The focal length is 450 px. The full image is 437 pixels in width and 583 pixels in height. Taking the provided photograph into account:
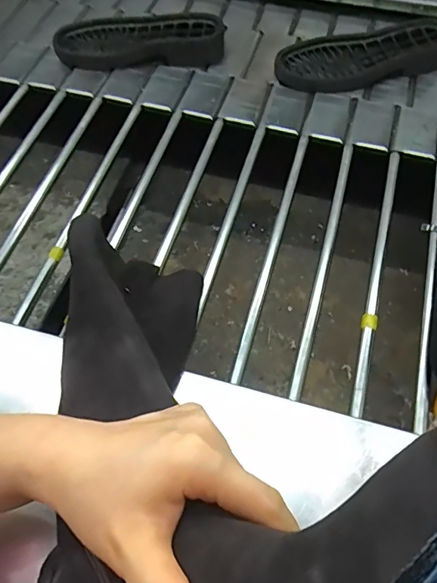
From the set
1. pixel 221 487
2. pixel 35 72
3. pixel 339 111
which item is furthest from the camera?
pixel 35 72

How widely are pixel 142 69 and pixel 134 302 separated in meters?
0.439

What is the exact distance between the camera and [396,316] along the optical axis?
720mm

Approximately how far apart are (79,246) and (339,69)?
0.497 meters

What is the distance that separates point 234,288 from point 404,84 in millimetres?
406

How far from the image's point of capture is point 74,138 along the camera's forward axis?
0.661 m

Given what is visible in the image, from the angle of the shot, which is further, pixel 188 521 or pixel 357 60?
pixel 357 60

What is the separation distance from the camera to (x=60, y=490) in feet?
0.716

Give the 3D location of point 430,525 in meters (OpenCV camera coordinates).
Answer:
(0.063, 0.070, 0.135)

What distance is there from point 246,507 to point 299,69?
66.9cm

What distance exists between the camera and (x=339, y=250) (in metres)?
0.777

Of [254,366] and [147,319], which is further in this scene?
[254,366]

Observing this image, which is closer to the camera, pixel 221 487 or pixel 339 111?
pixel 221 487

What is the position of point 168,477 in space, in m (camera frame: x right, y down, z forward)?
(-0.023, 0.083, 0.203)

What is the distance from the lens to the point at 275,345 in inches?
27.35

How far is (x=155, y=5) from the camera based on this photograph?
80.8 centimetres

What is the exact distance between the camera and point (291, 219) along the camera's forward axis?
810 mm

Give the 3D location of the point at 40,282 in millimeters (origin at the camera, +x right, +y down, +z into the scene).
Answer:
(-214, -10, 542)

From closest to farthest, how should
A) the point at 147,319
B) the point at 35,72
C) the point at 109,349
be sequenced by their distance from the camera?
the point at 109,349
the point at 147,319
the point at 35,72

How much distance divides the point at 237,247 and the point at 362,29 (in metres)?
0.415

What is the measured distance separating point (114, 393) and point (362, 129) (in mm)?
529

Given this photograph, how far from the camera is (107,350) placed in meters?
0.342

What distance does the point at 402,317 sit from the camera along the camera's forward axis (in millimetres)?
723
